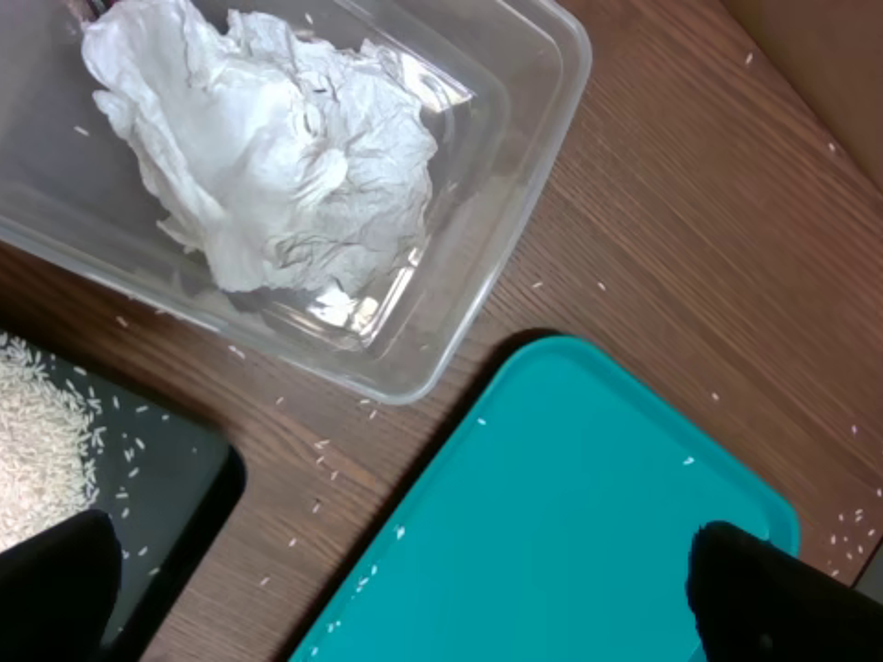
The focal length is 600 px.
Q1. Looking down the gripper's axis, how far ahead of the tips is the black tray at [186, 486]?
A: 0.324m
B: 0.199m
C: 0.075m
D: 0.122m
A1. B

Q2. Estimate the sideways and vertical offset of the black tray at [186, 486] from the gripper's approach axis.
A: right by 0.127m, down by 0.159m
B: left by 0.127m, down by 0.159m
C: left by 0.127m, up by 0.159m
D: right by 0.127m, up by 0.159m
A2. B

